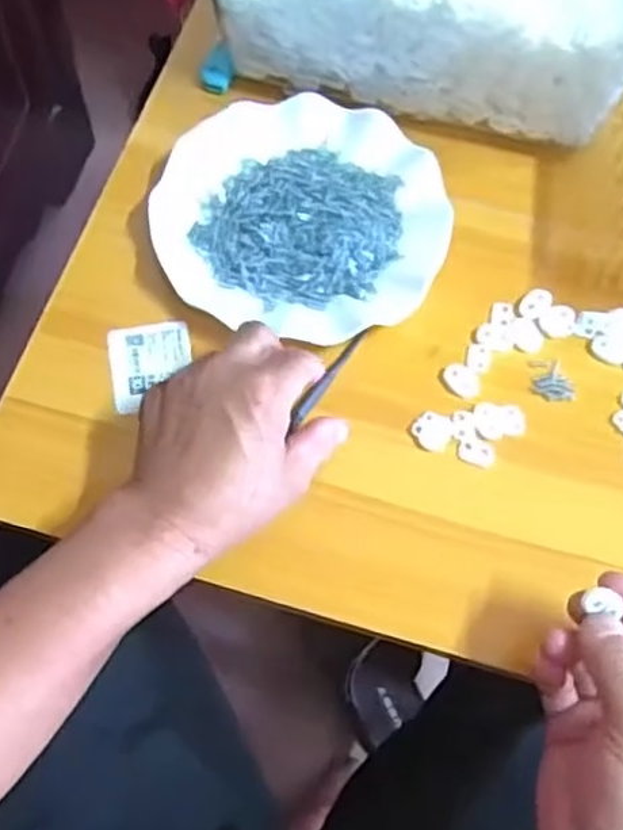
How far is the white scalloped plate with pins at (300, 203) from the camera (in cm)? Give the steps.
Opposite edges: (146, 219), (453, 219)
Actual span ≈ 19.6 cm
Apparent span = 453 − 146 = 307 px
Focal length ≈ 820 px
Depth = focal length × actual span ÷ apparent span = 820 × 19.6 ÷ 307 = 52.4 cm
